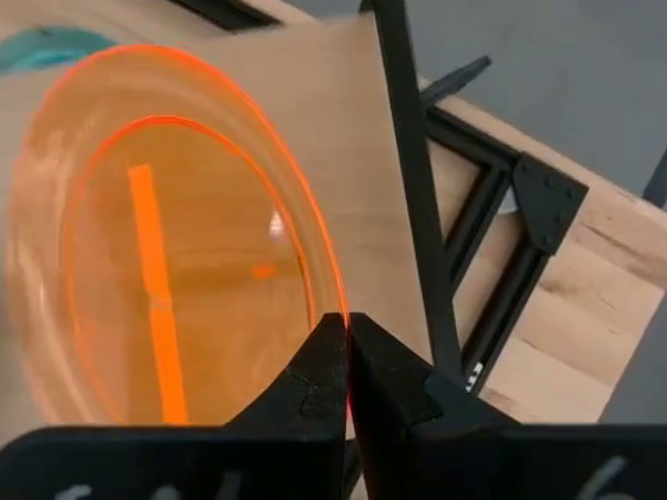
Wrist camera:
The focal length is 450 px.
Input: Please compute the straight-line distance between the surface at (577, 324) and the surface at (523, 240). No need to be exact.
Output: 9 cm
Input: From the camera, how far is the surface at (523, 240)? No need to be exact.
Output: 38 cm
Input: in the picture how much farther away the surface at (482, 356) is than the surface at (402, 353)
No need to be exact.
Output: 29 cm
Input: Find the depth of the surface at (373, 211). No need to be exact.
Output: 22 cm
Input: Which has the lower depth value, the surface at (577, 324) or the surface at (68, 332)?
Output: the surface at (68, 332)
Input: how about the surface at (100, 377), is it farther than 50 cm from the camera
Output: no
